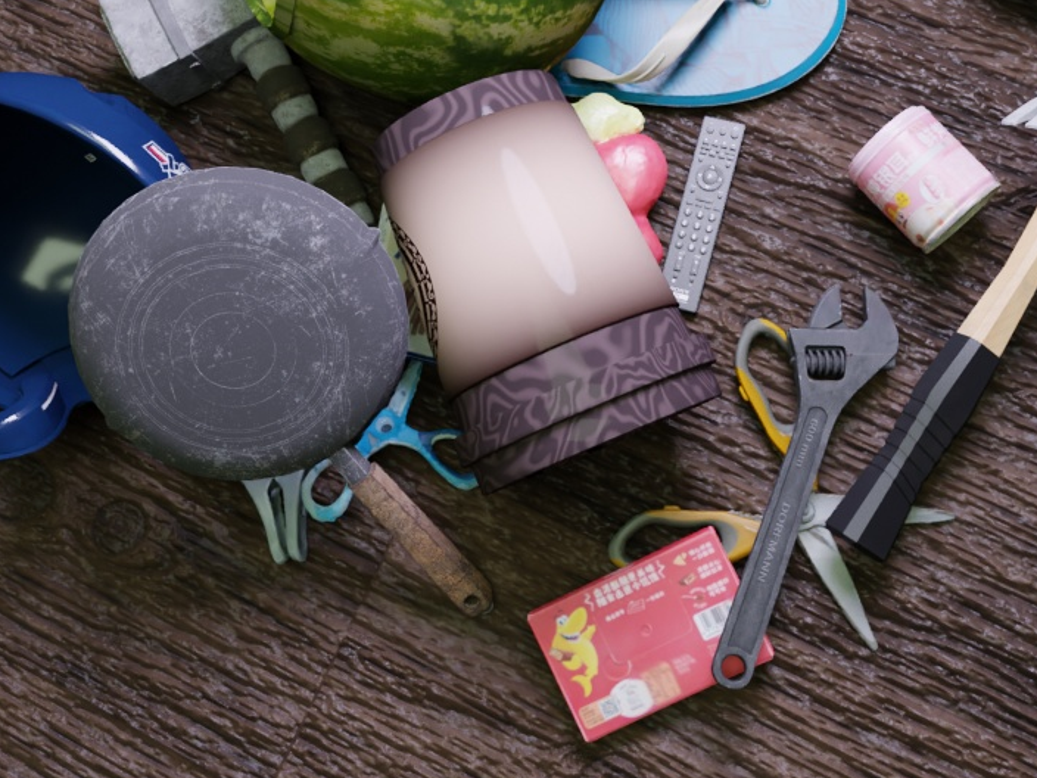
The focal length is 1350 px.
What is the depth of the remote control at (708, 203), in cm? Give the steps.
Edge pixels: (732, 120), (680, 309)
Physical size parallel to the image plane ≈ 13.6 cm
Size in pixels = √((732 − 680)² + (309 − 120)²) = 196 px
Distance = focal length × physical size / size in pixels = 1350 × 13.6 / 196 = 93.7 cm
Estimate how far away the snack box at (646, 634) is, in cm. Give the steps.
Edge pixels: (550, 669), (739, 576)
Physical size parallel to the image plane ≈ 13.4 cm
Size in pixels = √((739 − 550)² + (669 − 576)²) = 211 px
Distance = focal length × physical size / size in pixels = 1350 × 13.4 / 211 = 85.7 cm
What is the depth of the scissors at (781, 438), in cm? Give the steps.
Edge pixels: (773, 320), (617, 567)
Physical size parallel to the image plane ≈ 19.1 cm
Size in pixels = √((773 − 617)² + (567 − 320)²) = 292 px
Distance = focal length × physical size / size in pixels = 1350 × 19.1 / 292 = 88.3 cm
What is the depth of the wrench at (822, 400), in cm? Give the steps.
Edge pixels: (880, 297), (712, 674)
Physical size parallel to the image plane ≈ 26.2 cm
Size in pixels = √((880 − 712)² + (674 − 297)²) = 413 px
Distance = focal length × physical size / size in pixels = 1350 × 26.2 / 413 = 85.6 cm
